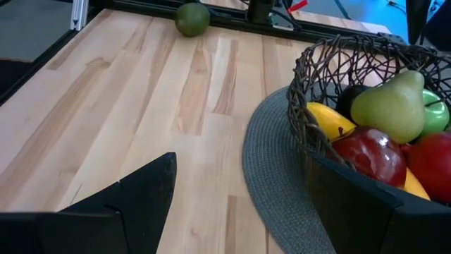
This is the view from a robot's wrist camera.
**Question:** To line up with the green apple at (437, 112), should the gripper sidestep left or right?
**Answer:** Right.

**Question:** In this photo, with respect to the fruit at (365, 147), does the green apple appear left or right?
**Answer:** Right.

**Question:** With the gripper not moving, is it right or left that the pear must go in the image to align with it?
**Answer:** Left.

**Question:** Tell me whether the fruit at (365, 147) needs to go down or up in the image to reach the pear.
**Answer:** Up.

